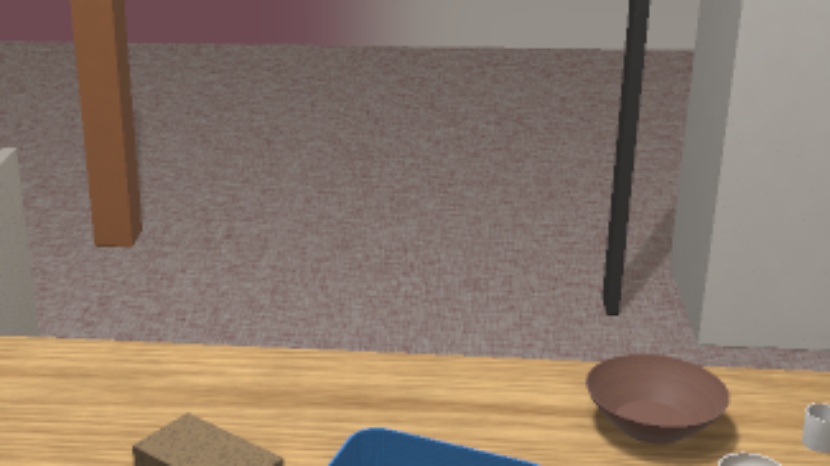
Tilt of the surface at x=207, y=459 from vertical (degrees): 90
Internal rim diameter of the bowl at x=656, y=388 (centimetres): 12.6
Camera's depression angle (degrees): 24
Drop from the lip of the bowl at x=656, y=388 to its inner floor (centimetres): 3.6
